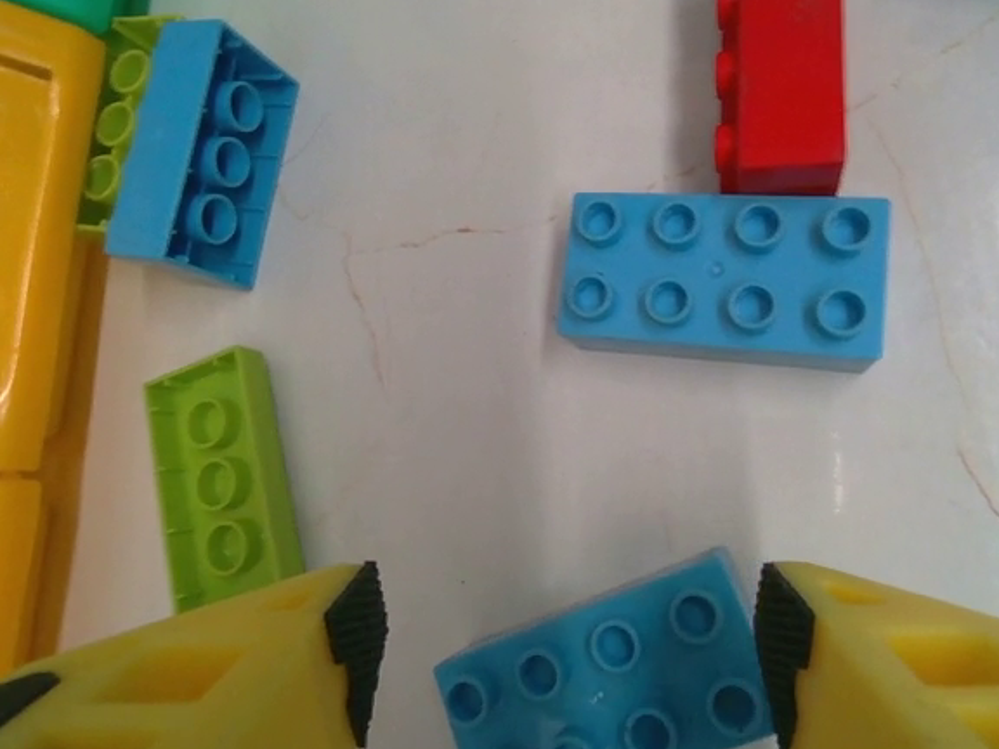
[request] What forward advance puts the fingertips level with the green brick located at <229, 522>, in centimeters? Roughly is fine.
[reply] Looks like 6cm.
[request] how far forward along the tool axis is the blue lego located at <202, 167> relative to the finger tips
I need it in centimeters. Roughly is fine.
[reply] Still 10cm.
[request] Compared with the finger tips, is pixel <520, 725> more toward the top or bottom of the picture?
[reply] Pixel <520, 725> is closer to the bottom edge than the finger tips.
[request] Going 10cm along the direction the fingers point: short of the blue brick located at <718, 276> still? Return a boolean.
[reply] False
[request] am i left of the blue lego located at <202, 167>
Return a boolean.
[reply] False
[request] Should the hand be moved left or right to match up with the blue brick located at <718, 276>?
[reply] Right, as far as I can tell.
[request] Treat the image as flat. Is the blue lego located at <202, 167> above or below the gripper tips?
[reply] In the image, the blue lego located at <202, 167> is above the gripper tips.
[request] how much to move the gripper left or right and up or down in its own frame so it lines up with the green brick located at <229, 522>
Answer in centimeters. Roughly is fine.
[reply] The gripper should go 8cm left and 4cm down.
